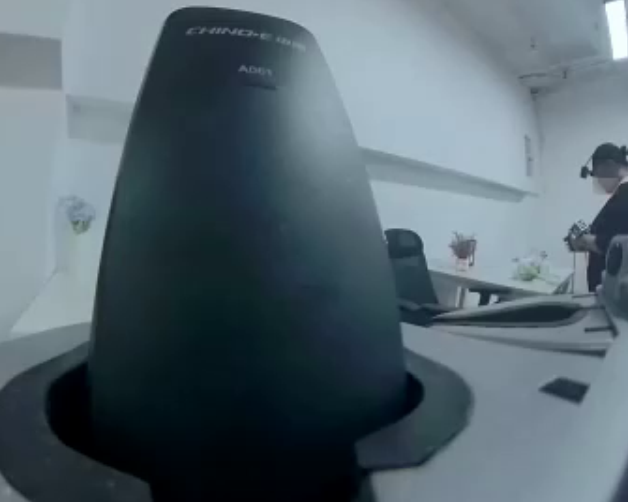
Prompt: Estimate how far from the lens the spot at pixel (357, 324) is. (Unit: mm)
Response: 76 mm.

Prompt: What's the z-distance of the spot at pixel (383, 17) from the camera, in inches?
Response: 61 in.

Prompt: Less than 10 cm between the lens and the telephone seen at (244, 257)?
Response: Yes.

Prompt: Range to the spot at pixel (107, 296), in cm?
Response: 6 cm.

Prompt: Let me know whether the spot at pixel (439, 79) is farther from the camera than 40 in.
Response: Yes.

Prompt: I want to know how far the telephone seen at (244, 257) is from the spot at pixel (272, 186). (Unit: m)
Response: 0.02 m.

